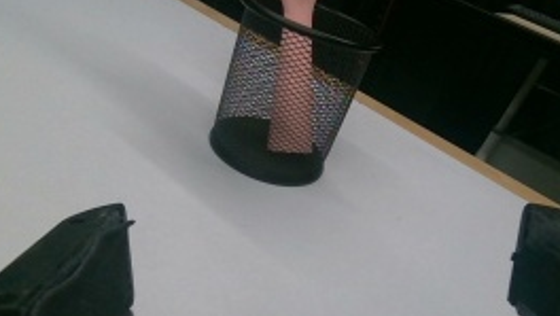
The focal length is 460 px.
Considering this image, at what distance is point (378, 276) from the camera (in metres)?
0.248

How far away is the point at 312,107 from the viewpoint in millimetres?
278

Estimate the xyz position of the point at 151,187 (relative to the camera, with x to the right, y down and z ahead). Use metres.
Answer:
(-0.070, 0.017, 0.253)

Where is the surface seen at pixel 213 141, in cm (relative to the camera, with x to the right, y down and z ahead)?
(-4.5, -1.1, 31.2)

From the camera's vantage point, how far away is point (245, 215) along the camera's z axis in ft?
0.848

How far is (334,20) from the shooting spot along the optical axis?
318 mm

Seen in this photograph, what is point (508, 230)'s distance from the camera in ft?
1.142

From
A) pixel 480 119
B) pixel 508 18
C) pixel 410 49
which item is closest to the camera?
pixel 508 18

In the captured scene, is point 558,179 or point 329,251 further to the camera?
point 558,179

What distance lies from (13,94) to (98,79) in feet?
0.216

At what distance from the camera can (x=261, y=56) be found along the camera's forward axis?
26.8 cm

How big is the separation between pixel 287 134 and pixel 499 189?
0.238 m

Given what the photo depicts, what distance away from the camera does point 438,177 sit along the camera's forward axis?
0.393 meters

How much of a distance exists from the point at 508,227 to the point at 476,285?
0.338 ft

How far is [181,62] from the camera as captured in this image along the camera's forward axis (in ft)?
1.411

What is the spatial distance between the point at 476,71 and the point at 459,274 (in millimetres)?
1549

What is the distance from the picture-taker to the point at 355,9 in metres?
1.824

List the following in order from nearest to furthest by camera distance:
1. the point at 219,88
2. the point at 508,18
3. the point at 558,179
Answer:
1. the point at 219,88
2. the point at 508,18
3. the point at 558,179

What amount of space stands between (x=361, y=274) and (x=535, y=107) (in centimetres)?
162.1

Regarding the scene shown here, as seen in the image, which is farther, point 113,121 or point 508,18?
point 508,18

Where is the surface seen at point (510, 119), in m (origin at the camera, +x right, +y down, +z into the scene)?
(0.789, -0.129, 1.585)

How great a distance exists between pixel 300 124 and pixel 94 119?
0.130 m
